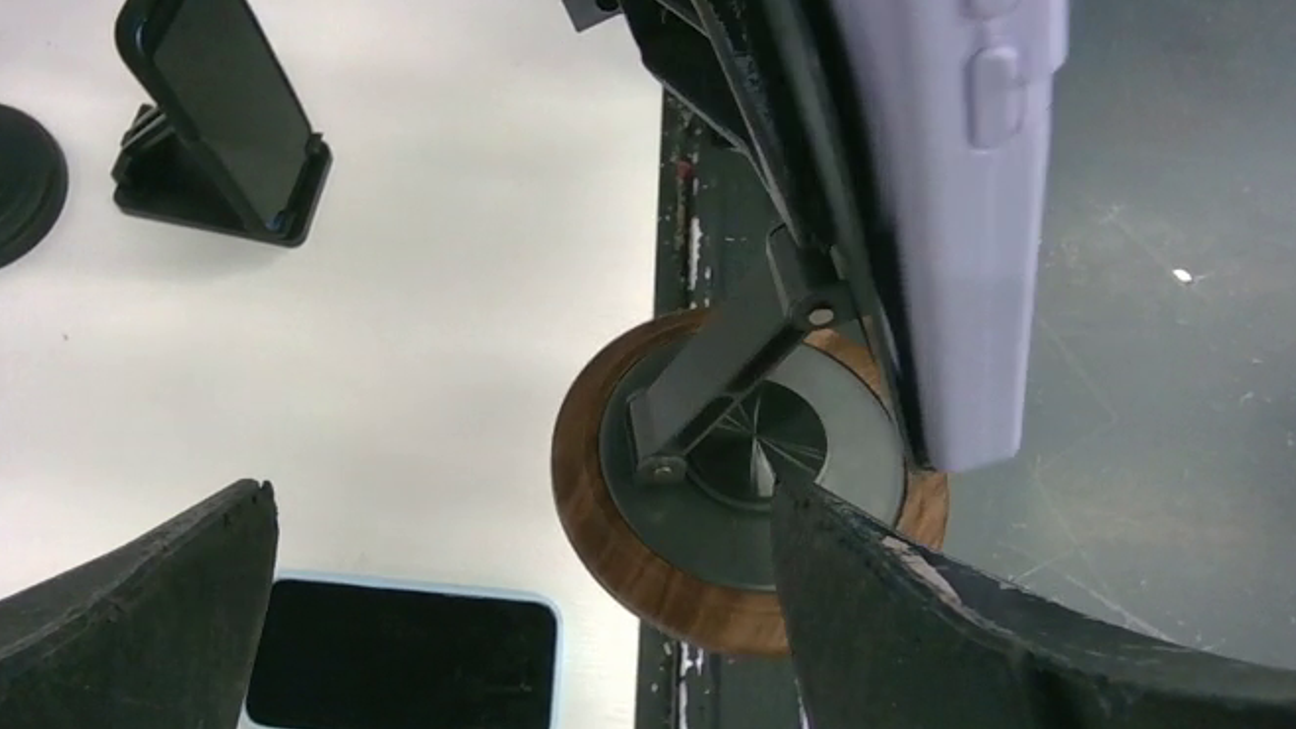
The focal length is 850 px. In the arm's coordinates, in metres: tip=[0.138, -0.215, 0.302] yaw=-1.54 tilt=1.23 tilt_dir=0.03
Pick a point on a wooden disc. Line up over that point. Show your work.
Wooden disc: at (723, 617)
Spot straight below the gripper: (526, 627)
Error right in the picture ≈ 0.043 m
Error up in the picture ≈ -0.017 m
Picture right, in the arm's axes = (cos(yaw), sin(yaw)) = (cos(-1.54), sin(-1.54)) = (0.031, -1.000)
Picture up, in the arm's axes = (-sin(yaw), cos(yaw)) = (1.000, 0.031)
Move = error right × picture right + error up × picture up = 0.043 × (0.031, -1.000) + (-0.017) × (1.000, 0.031) = (-0.016, -0.044) m
Goal = tip + move = (0.138, -0.215) + (-0.016, -0.044) = (0.122, -0.259) m
Length of the move = √((-0.016)² + (-0.044)²) = 0.047 m
Lined up to begin with (within 0.02 m)? 0.047 ≥ 0.02, so no
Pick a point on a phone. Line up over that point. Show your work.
Phone: at (398, 662)
Spot straight below the gripper: (526, 627)
Error right in the picture ≈ -0.062 m
Error up in the picture ≈ -0.016 m
Picture right, in the arm's axes = (cos(yaw), sin(yaw)) = (cos(-1.54), sin(-1.54)) = (0.031, -1.000)
Picture up, in the arm's axes = (-sin(yaw), cos(yaw)) = (1.000, 0.031)
Move = error right × picture right + error up × picture up = -0.062 × (0.031, -1.000) + (-0.016) × (1.000, 0.031) = (-0.018, 0.062) m
Goal = tip + move = (0.138, -0.215) + (-0.018, 0.062) = (0.120, -0.153) m
Length of the move = √((-0.018)² + 0.062²) = 0.065 m
Lined up to begin with (within 0.02 m)? 0.065 ≥ 0.02, so no
